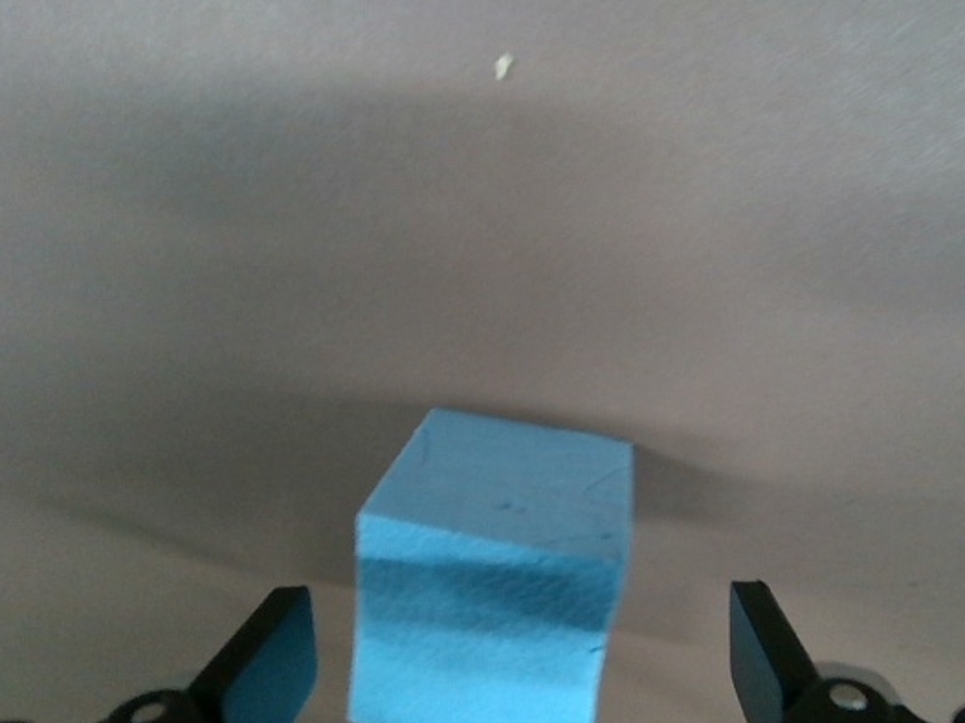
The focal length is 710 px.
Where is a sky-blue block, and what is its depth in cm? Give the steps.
Pixel: (494, 531)
Opposite edges: (357, 556), (615, 607)
Size in pixels = √((615 - 357)² + (607 - 556)²) = 263 px
Physical size ≈ 5.6 cm
Distance from the camera = focal length · physical size / size in pixels = 710 · 5.6 / 263 = 15.1 cm
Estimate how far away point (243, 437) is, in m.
0.218
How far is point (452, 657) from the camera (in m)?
0.156
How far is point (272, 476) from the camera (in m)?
0.221
